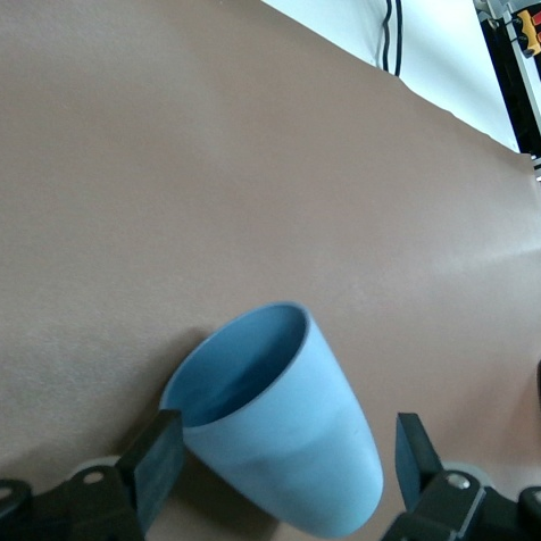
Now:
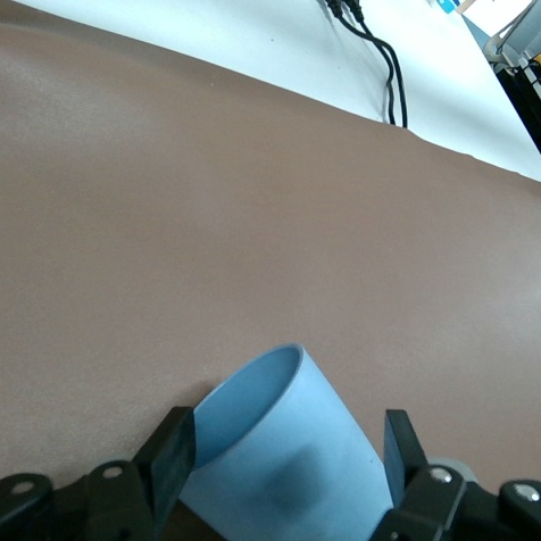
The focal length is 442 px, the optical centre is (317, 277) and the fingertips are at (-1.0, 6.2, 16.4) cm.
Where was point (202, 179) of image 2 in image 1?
[210, 108]
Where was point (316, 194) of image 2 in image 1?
[313, 138]
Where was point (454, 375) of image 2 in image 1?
[415, 325]
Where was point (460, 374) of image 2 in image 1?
[420, 325]
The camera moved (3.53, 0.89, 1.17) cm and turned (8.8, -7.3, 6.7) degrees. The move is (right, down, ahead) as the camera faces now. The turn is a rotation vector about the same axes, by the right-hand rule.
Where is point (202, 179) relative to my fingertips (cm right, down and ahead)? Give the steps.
In image 1: (210, 108)
Lens distortion: small
Without the rotation = (210, 108) rotated by (-8.8, 7.3, -6.7) degrees = (258, 194)
Disparity in x = 258 - 202 = 56 px
Pixels from centre = 258 - 317 = -59 px
Depth = (focal length · move right - pixels from centre · move ahead) / disparity = (442 · 3.53 - (-59) · 1.17) / 56 = (1560.26 - (-69.03)) / 56 = 1629.29 / 56 = 29.1 cm
Right of the camera = (x - centre x) · depth / focal length = (202 - 317) · 29.1 / 442 = -7.6 cm
Down from the camera = (y - centre y) · depth / focal length = (179 - 277) · 29.1 / 442 = -6.5 cm
From the fingertips = (right, down, depth) - fingertips = (-7.6, -6.5, 29.1) - (-1.0, 6.2, 16.4) = (-6.6, -12.7, 12.7) cm
If I closed now, would that point be between the fingertips? no
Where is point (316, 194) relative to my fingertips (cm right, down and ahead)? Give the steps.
In image 1: (313, 138)
Lens distortion: small
Without the rotation = (313, 138) rotated by (-8.8, 7.3, -6.7) degrees = (357, 207)
Disparity in x = 357 - 316 = 41 px
Pixels from centre = 357 - 317 = 40 px
Depth = (focal length · move right - pixels from centre · move ahead) / disparity = (442 · 3.53 - 40 · 1.17) / 41 = (1560.26 - 46.8) / 41 = 1513.46 / 41 = 36.9 cm
Right of the camera = (x - centre x) · depth / focal length = (316 - 317) · 36.9 / 442 = -0.1 cm
Down from the camera = (y - centre y) · depth / focal length = (194 - 277) · 36.9 / 442 = -6.9 cm
From the fingertips = (right, down, depth) - fingertips = (-0.1, -6.9, 36.9) - (-1.0, 6.2, 16.4) = (0.9, -13.1, 20.5) cm
If I closed now, would that point be between the fingertips? no
